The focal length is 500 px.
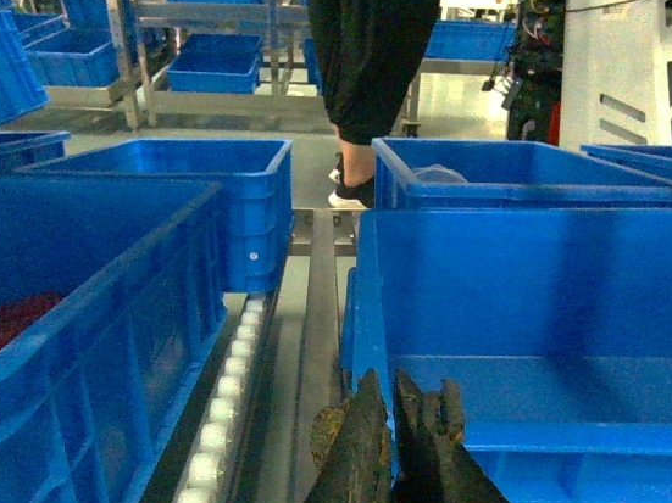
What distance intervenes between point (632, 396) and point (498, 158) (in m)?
0.645

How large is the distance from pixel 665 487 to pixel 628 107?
1.529 m

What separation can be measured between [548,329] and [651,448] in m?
0.357

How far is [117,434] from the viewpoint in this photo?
0.307m

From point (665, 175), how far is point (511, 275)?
483 millimetres

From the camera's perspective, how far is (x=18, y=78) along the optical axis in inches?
36.19

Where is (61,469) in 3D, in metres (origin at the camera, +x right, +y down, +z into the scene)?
(-0.133, 0.106, 0.235)

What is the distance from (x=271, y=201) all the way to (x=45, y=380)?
0.444 metres

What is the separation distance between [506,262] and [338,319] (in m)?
0.215

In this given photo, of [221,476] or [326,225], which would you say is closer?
[221,476]

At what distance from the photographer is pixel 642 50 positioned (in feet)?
4.490

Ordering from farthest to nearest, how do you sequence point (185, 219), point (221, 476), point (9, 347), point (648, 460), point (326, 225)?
point (326, 225), point (185, 219), point (221, 476), point (9, 347), point (648, 460)

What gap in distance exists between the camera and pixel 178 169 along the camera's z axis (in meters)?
1.020

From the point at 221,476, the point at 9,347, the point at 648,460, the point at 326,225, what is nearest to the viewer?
the point at 648,460

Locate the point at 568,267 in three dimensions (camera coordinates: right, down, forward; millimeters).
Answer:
(227, 16, 476)

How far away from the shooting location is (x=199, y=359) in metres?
0.481

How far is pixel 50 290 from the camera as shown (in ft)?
2.016

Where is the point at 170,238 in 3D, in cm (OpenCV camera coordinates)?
(-13.4, -1.1, 40.4)

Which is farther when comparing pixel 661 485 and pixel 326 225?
pixel 326 225

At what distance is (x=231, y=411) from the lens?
0.438 meters

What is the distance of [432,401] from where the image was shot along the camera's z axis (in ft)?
0.283

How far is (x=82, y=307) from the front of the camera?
0.255 meters
